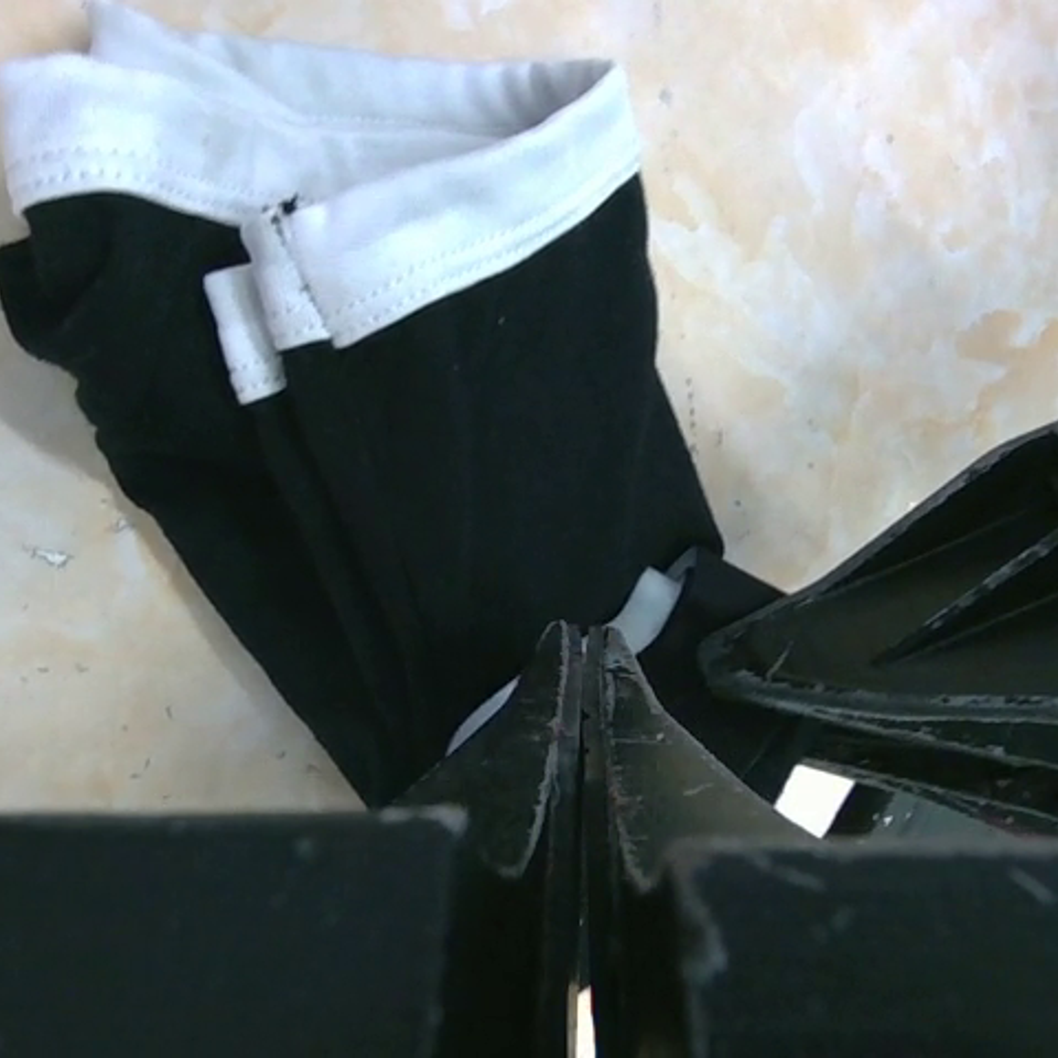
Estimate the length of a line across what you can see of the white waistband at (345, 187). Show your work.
Actual size ≈ 8.3 cm
Edges: (5, 147), (585, 216)
Apparent size = √((585 − 5)² + (216 − 147)²) = 584 px
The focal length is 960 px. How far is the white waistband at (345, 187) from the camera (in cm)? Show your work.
Depth = focal length × actual size ÷ apparent size = 960 × 8.3 ÷ 584 = 13.6 cm
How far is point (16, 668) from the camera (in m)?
0.152
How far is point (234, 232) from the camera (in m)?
0.142
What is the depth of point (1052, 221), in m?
0.285
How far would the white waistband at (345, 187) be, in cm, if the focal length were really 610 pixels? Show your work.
Depth = focal length × actual size ÷ apparent size = 610 × 8.3 ÷ 584 = 8.7 cm
